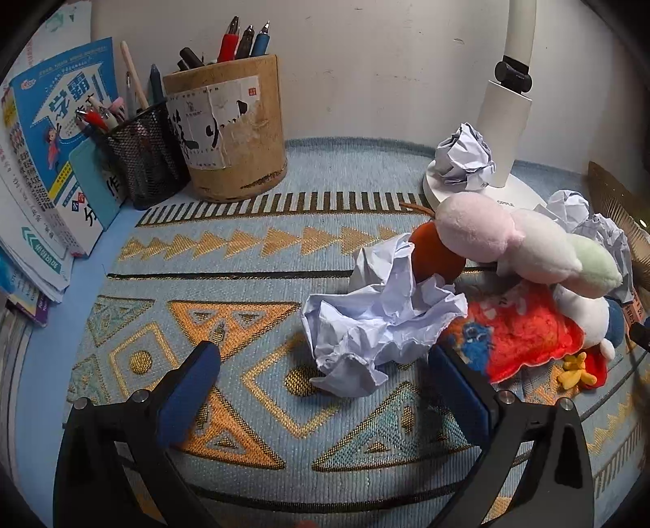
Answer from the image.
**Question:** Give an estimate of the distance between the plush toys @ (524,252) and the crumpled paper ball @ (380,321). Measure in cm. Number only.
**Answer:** 9.5

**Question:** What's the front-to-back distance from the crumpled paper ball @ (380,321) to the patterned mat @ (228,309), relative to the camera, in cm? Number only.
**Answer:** 4.7

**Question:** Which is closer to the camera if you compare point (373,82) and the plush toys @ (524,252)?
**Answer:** plush toys @ (524,252)

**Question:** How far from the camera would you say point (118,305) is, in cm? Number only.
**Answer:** 18.4

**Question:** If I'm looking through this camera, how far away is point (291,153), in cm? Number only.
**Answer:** 34.1

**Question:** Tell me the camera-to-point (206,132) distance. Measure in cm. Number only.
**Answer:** 20.1

